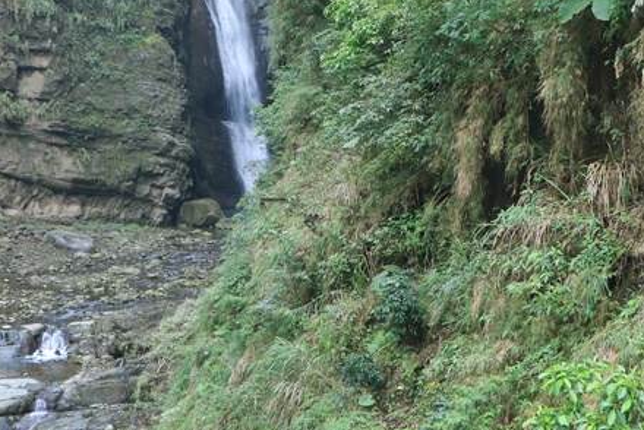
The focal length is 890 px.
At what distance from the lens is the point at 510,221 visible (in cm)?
752

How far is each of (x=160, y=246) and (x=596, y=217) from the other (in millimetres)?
15196

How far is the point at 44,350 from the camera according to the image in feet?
45.8

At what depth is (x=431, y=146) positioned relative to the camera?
925cm

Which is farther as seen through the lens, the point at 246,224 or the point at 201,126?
the point at 201,126

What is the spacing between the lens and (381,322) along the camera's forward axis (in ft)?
29.3

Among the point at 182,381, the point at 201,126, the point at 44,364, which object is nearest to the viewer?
the point at 182,381

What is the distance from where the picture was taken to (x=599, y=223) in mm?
7166

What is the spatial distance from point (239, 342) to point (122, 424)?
7.27ft

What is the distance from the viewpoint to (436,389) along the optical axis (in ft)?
25.0

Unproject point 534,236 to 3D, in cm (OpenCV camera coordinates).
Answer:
(170, 15, 748)

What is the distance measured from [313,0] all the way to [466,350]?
8411mm

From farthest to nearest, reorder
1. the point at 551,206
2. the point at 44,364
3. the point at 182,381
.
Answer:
1. the point at 44,364
2. the point at 182,381
3. the point at 551,206

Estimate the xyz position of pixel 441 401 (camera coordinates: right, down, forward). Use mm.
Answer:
(908, 1435, 7286)

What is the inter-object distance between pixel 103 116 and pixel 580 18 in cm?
1842

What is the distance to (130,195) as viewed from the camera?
78.3 feet

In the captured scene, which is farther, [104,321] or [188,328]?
[104,321]

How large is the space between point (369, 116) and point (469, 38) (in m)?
1.76

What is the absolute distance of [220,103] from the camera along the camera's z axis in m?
27.2

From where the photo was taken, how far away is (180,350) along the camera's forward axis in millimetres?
11930

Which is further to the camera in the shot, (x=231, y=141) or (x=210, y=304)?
(x=231, y=141)

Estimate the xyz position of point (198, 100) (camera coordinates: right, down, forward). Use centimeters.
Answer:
(-380, -352, 2689)

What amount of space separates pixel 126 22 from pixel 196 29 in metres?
2.48
